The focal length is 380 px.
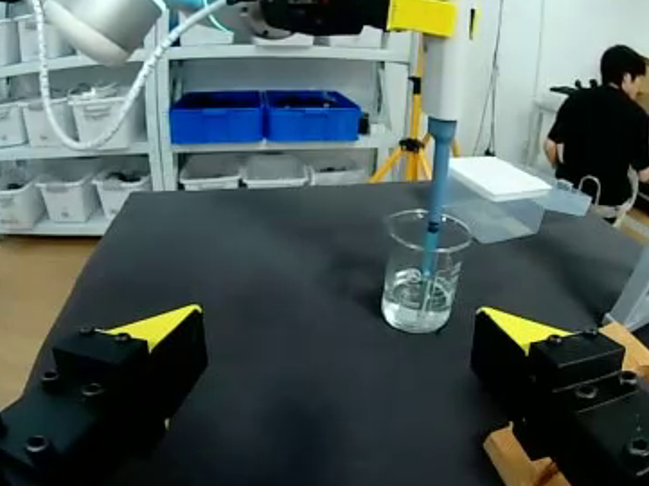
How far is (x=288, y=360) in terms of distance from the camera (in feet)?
0.87

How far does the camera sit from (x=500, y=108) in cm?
230.9

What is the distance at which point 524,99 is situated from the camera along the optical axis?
7.590 feet

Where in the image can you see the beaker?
(428, 272)

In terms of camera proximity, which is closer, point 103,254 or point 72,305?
point 72,305

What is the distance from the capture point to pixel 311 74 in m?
2.02

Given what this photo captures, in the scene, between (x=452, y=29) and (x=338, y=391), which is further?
(x=338, y=391)

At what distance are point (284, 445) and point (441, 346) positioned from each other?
0.14 meters

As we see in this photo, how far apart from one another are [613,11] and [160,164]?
11.938 feet

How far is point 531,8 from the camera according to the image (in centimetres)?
198.9

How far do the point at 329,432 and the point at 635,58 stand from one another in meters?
1.80

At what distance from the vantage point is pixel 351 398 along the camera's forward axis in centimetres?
23.8

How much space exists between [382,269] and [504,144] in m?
2.52

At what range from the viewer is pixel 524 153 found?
2.52 m

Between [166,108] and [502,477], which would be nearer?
[502,477]

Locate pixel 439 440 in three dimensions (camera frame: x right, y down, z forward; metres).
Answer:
(0.068, 0.125, 0.205)

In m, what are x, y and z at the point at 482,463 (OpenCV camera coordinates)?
(0.090, 0.137, 0.186)

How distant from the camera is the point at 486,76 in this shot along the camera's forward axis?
216.1 centimetres
